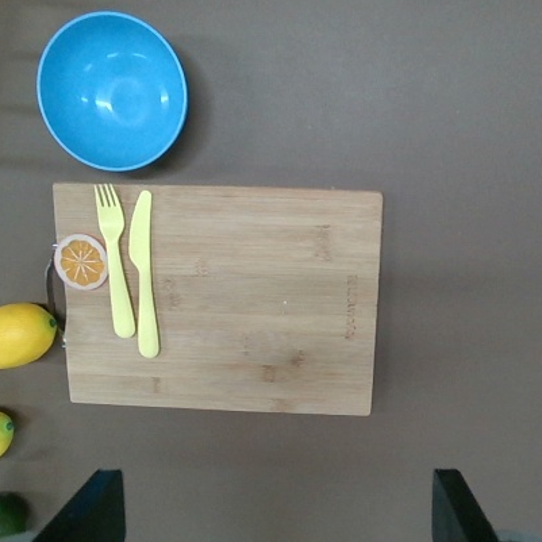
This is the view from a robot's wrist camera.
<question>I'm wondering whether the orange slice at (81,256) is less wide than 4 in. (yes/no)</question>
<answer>Yes</answer>
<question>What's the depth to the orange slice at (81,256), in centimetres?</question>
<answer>Approx. 53.8 cm</answer>
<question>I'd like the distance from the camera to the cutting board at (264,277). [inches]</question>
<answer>Approx. 21.3 in</answer>
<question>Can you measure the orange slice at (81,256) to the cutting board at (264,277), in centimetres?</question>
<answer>Approx. 19.0 cm</answer>
